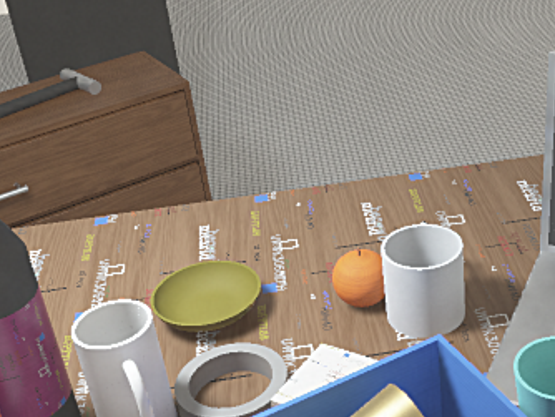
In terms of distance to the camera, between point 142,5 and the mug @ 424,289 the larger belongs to point 142,5.
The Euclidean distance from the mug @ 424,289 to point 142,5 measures 86 in.
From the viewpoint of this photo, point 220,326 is 37 in away.
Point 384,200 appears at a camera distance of 45 in.
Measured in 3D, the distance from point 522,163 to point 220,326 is 19 in.
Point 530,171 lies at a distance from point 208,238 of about 16 in.
